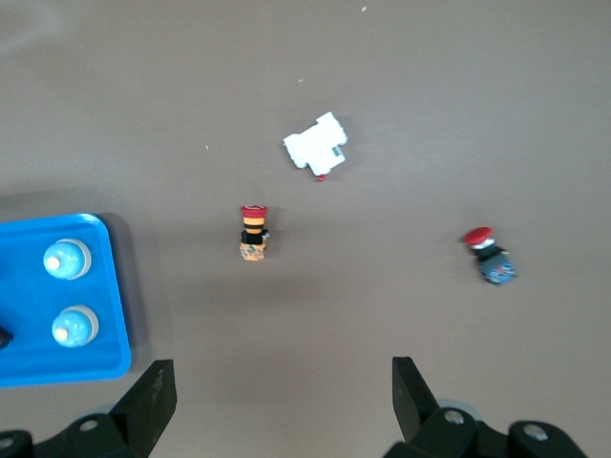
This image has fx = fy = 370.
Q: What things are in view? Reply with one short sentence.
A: I can see a blue tray holding two rounded blue objects and a dark item, a white toy, two small toys with red tops, and black gripper fingers on a grey surface.
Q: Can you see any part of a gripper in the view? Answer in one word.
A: Yes
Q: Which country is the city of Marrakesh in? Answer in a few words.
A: It's in Morocco.
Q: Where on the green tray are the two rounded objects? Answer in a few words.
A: The tray is blue, not green; they're toward its right side.
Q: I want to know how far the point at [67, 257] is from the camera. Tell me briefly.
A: I'd estimate 21.7 in.
